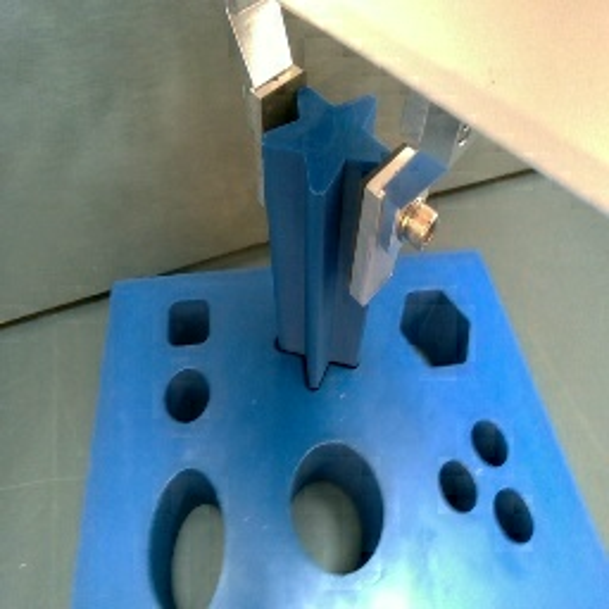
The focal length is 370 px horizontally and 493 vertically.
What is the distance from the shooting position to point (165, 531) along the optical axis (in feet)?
0.587

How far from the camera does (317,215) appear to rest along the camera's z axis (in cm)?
11.6

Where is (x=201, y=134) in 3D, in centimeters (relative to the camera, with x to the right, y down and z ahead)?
(-6.8, -9.2, 26.4)

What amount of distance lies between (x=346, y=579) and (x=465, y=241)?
24.1 cm

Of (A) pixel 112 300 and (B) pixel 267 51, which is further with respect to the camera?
(A) pixel 112 300

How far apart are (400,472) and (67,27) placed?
274 millimetres

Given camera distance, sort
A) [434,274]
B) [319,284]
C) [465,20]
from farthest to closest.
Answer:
[434,274] > [319,284] > [465,20]

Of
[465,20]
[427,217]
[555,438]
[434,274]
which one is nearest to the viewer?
[465,20]

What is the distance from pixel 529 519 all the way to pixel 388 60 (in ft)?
0.564

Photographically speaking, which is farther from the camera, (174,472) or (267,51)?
(174,472)

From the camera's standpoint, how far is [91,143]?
244 mm

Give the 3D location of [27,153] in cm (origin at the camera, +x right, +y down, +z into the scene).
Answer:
(-17.2, -7.3, 23.5)

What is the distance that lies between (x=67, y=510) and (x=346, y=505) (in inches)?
6.09

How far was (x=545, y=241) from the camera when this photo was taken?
325mm

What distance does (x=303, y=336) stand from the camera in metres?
0.177

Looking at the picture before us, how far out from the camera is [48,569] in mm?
191

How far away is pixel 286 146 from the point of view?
4.75 inches

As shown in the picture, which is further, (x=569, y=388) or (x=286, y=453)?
(x=569, y=388)

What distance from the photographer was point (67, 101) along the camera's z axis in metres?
0.236

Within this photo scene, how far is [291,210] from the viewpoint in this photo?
13.0 centimetres

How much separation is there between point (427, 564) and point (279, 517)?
2.58 inches

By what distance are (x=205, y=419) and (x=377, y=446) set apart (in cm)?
8.4

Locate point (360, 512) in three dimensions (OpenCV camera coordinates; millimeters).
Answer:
(34, 84, 203)
